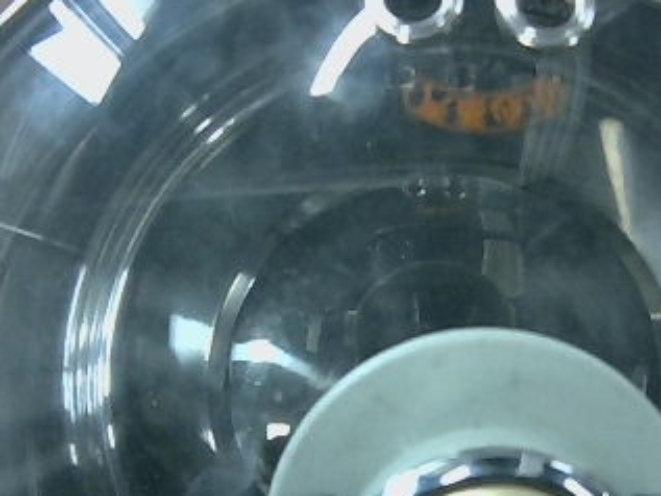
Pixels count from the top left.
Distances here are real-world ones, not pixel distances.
Query: Checking: how far is the spot at [622, 151] from the spot at [46, 338]?
Result: distance from the spot at [622, 151] to the spot at [46, 338] is roughly 12.1 cm
Query: distance between the spot at [80, 42] and the spot at [178, 155]?
Result: The segment joining the spot at [80, 42] and the spot at [178, 155] has a length of 2.8 cm.
Query: Depth estimate for the spot at [555, 334], please.
Result: Measured from the camera, the spot at [555, 334] is 19.6 cm away.
Query: Say the depth of the spot at [536, 292].
Result: The camera is separated from the spot at [536, 292] by 19.6 cm.
Query: please estimate depth for the spot at [80, 42]
Result: The spot at [80, 42] appears at a camera distance of 18.7 cm.
